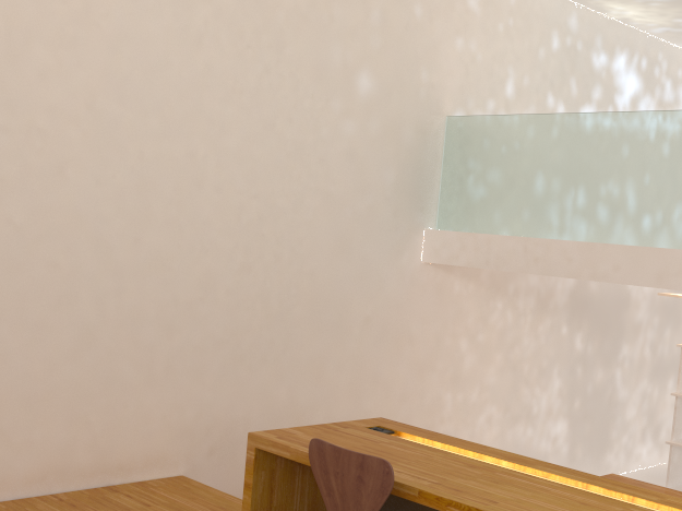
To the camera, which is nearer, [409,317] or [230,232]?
[230,232]

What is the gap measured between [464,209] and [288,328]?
152cm

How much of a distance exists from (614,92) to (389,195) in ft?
9.41

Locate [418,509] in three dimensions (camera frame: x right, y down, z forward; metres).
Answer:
(0.32, 1.06, 4.01)

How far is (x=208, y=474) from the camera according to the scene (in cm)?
537

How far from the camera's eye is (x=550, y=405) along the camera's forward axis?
308 inches

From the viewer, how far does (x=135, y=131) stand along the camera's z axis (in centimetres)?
487

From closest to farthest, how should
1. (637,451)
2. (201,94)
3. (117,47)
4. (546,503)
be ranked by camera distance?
1. (546,503)
2. (117,47)
3. (201,94)
4. (637,451)

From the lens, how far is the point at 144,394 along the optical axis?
502 cm

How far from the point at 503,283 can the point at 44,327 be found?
371 centimetres

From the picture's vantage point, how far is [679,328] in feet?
30.6

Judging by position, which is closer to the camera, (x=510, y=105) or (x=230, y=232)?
(x=230, y=232)

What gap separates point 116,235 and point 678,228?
304 centimetres

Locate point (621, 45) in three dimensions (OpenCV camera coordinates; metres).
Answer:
(2.32, -1.73, 8.11)

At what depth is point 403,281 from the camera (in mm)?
6407

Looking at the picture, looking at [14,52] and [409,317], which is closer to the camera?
[14,52]

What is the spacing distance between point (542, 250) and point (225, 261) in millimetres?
1930

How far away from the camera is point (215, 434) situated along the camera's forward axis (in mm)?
5379

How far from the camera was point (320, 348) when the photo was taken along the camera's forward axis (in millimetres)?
5909

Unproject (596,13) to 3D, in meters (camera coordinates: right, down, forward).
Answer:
(2.03, -1.91, 7.79)

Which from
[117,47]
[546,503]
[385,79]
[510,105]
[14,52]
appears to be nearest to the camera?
[546,503]

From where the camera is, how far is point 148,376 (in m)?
5.03

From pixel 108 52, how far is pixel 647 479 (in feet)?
20.6
